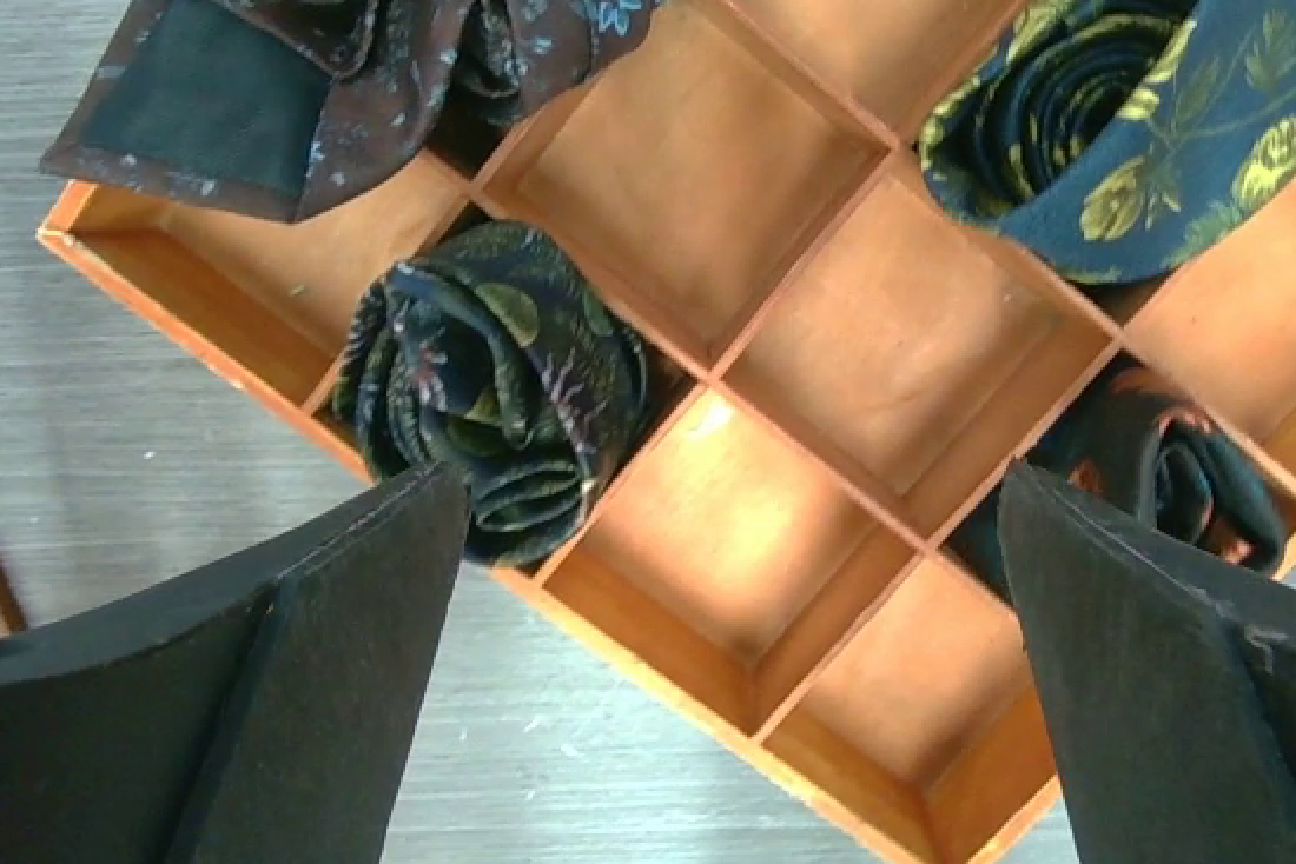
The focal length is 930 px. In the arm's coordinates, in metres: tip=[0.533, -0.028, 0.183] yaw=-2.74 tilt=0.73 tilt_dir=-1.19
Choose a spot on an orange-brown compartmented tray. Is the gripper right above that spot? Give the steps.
Orange-brown compartmented tray: at (877, 351)
Going straight down, the gripper lands at: (727, 372)
Error right in the image: about 0.050 m
Error up in the image: about 0.000 m
Image right, in the arm's axes = (cos(yaw), sin(yaw)) = (cos(-2.74), sin(-2.74)) = (-0.920, -0.391)
Image up, in the arm's axes = (-sin(yaw), cos(yaw)) = (0.391, -0.920)
Move = error right * image right + error up * image up = 0.050 * (-0.920, -0.391) + 0.000 * (0.391, -0.920) = (-0.046, -0.020) m
Target = tip + move = (0.533, -0.028) + (-0.046, -0.020) = (0.487, -0.048) m
Length of the move = sqrt((-0.046)^2 + (-0.020)^2) = 0.050 m
Lined up (within 0.02 m)? 0.050 >= 0.02, so no
